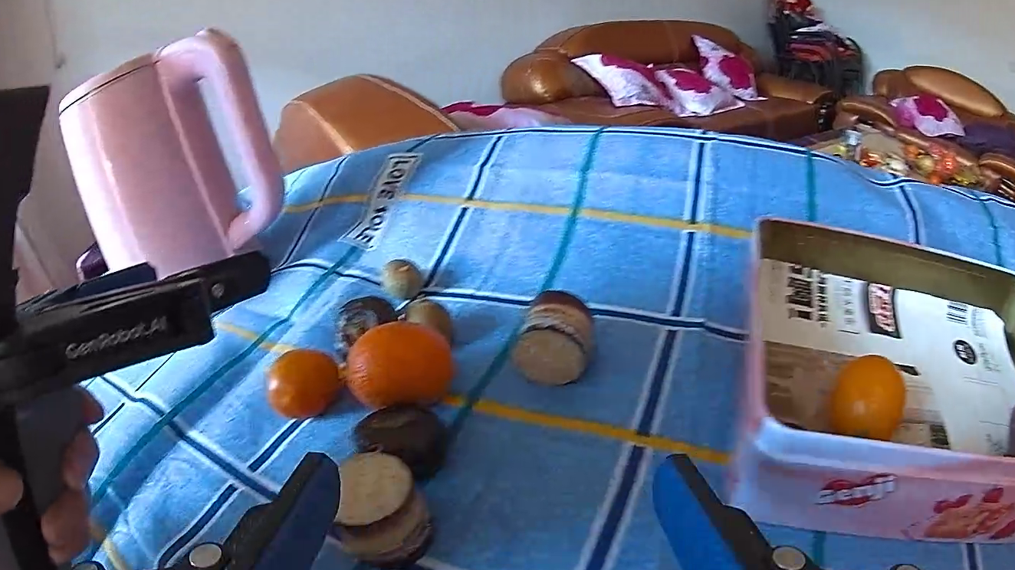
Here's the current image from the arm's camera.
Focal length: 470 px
> The layered cake at (554, 336) from the cloth among brownish fruits at (484, 332), distance?
Approx. 6.2 cm
> Grasp planning: width of the layered cake?
Approx. 3.3 cm
> Where along the depth axis is the layered cake, counting from the camera?
Approx. 19.9 cm
